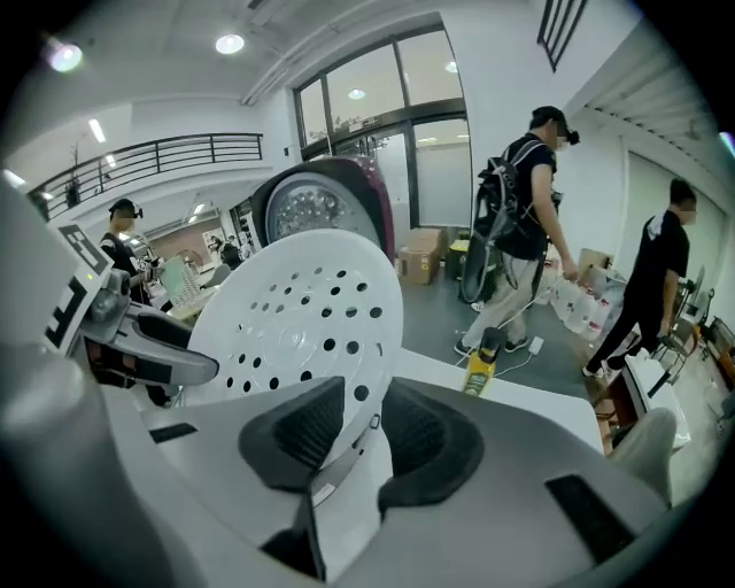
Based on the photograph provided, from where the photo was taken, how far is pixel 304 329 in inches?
5.98

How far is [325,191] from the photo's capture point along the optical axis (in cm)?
19.9

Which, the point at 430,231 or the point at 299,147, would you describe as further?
the point at 299,147

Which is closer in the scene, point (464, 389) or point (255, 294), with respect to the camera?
point (255, 294)

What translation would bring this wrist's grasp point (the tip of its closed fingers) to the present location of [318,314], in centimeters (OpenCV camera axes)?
(-3.5, -3.1, 4.8)

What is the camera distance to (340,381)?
94mm

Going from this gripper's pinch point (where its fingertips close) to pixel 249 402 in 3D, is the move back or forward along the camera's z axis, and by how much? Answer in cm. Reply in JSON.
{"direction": "back", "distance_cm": 4.7}

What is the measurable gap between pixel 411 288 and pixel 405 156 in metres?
2.205

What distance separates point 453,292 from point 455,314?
1.519 ft

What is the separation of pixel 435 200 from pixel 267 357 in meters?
3.105

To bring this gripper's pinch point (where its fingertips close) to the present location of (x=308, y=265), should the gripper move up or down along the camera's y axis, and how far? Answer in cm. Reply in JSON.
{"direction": "up", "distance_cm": 7.8}

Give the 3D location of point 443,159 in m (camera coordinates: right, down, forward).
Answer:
(1.220, -2.035, 2.173)

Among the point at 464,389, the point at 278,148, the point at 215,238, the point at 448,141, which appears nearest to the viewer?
the point at 464,389

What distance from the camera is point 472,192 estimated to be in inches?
81.50

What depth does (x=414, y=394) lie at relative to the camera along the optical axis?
0.254ft

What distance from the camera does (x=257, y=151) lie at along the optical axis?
329.0 cm

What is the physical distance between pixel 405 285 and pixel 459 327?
1.052 m

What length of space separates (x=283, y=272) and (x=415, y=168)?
123.91 inches

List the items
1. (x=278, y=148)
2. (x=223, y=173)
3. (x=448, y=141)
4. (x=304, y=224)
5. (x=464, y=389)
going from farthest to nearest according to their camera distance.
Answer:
(x=278, y=148)
(x=223, y=173)
(x=448, y=141)
(x=464, y=389)
(x=304, y=224)

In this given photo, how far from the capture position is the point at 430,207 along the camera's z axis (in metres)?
2.647

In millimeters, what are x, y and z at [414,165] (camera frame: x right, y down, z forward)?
(802, -2042, 2436)

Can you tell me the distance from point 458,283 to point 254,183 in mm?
5264

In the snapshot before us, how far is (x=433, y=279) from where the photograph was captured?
8.178 ft

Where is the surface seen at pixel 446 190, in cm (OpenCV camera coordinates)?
(128.4, -158.8, 238.0)

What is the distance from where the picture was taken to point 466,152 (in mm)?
1935

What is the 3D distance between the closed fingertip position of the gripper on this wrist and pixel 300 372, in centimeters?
5.9

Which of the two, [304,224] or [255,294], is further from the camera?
[304,224]
